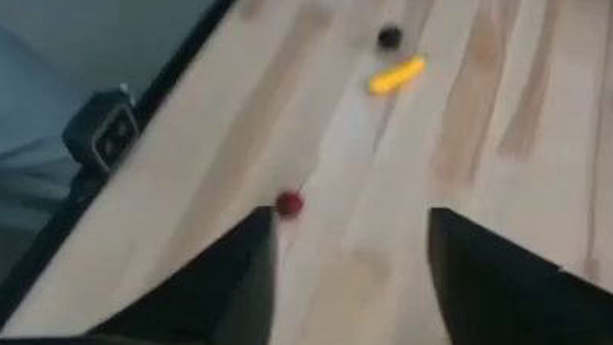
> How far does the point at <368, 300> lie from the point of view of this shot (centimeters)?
About 37.9 centimeters.
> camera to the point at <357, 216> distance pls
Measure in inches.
It's about 16.2 inches away.
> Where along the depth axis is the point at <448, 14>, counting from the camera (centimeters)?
I'd say 53.2 centimeters.
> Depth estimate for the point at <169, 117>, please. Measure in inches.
Looks like 17.3 inches.
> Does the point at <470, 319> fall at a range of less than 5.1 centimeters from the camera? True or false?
False
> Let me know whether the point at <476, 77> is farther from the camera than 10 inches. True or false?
True
